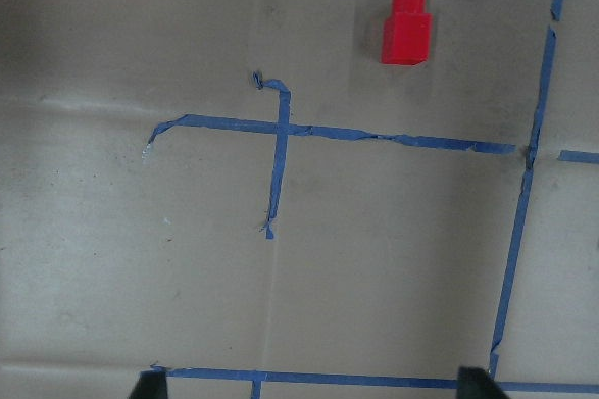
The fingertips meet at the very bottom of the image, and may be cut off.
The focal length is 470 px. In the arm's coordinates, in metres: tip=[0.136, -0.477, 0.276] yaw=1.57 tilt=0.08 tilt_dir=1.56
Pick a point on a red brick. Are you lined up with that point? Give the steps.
Red brick: pixel (407, 28)
Going straight down, the gripper lands at: (263, 238)
Offset right in the image ≈ 0.121 m
Offset up in the image ≈ 0.176 m
Image right, in the arm's axes = (cos(yaw), sin(yaw)) = (cos(1.57), sin(1.57)) = (0.001, 1.000)
Image up, in the arm's axes = (-sin(yaw), cos(yaw)) = (-1.000, 0.001)
Move = offset right · image right + offset up · image up = 0.121 · (0.001, 1.000) + 0.176 · (-1.000, 0.001) = (-0.176, 0.121) m
Target = tip + move = (0.136, -0.477) + (-0.176, 0.121) = (-0.040, -0.356) m
Distance to move = √((-0.176)² + 0.121²) = 0.214 m
Lined up (within 0.02 m)? 0.214 ≥ 0.02, so no
